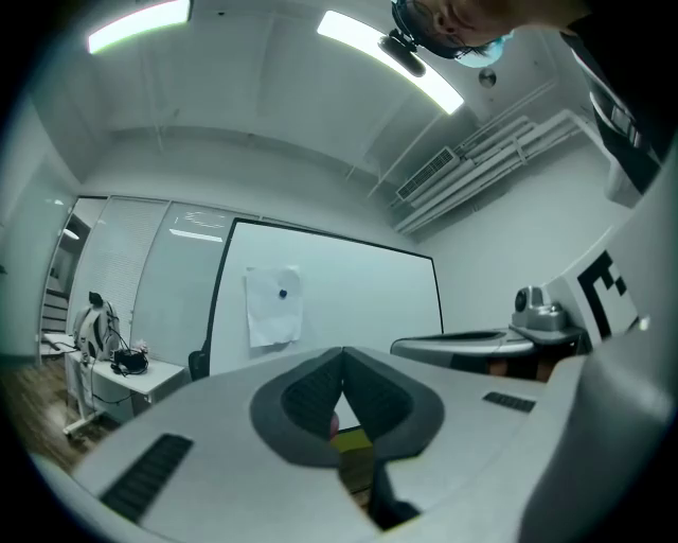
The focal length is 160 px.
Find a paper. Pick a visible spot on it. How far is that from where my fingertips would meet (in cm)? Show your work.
Where the fingertips would meet: pixel (351, 344), depth ≈ 11.0 cm
Paper: pixel (272, 307), depth ≈ 56.1 cm
Ahead = object depth - fingertip depth = 56.1 - 11.0 = 45.1 cm
Right of the fingertips ≈ -26.0 cm
Down from the fingertips ≈ 8.2 cm
Distance = √(ahead² + right² + down²) = √(45.1² + (-26.0)² + 8.2²) = 52.7 cm
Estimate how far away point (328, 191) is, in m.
2.124
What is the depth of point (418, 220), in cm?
222.5
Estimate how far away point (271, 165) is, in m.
1.823
